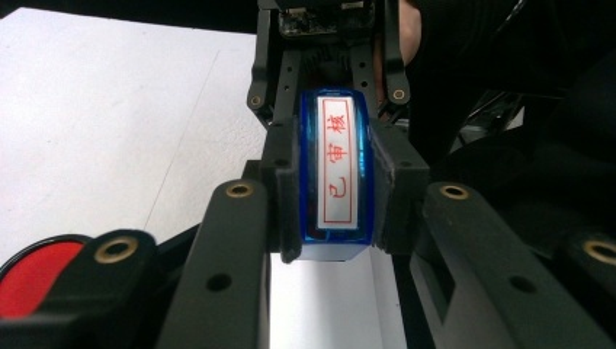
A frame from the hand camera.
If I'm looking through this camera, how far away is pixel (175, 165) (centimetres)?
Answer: I'd say 30 centimetres.
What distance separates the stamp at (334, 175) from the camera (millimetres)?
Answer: Around 107 millimetres.
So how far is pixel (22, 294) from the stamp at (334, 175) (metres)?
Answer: Approximately 0.22 metres.
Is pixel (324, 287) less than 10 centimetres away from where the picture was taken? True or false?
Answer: false
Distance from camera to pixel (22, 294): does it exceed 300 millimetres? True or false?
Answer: false
